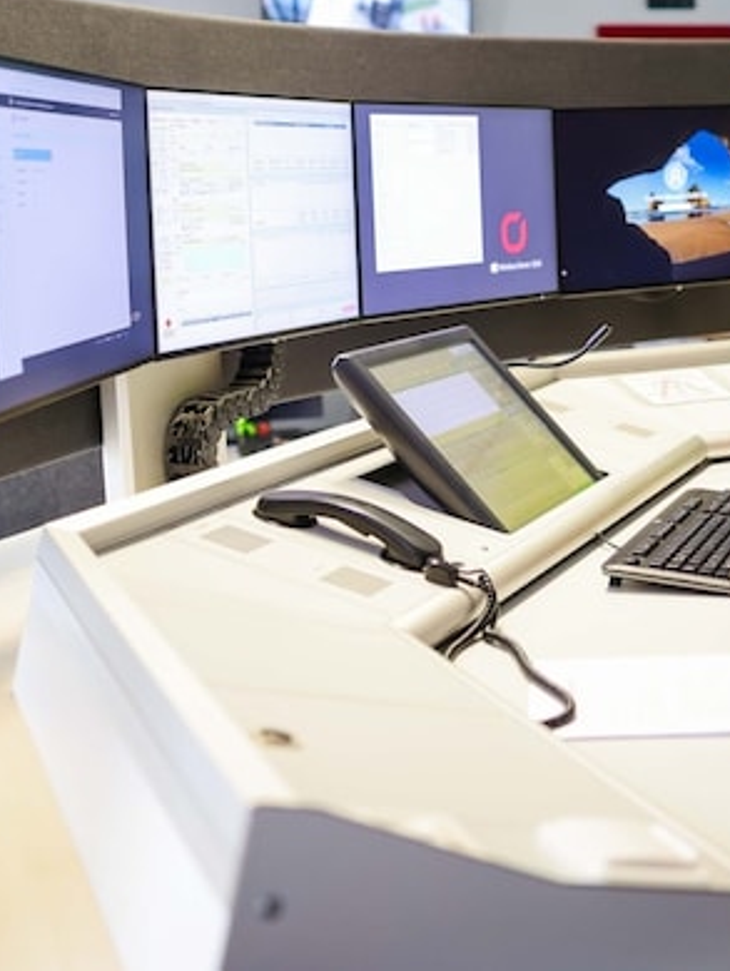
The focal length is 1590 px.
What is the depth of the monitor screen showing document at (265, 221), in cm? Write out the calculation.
Endpoints: (252, 95), (252, 340)
Physical size ≈ 29.4 cm
Size in the image = 340 − 95 = 245 px
Distance from the camera = focal length × physical size / size in the image = 1590 × 29.4 / 245 = 190.8 cm
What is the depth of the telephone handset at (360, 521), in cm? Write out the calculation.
Endpoints: (260, 496), (444, 558)
Physical size ≈ 17.8 cm
Size in the image = √((444 − 260)² + (558 − 496)²) = 194 px
Distance from the camera = focal length × physical size / size in the image = 1590 × 17.8 / 194 = 145.9 cm
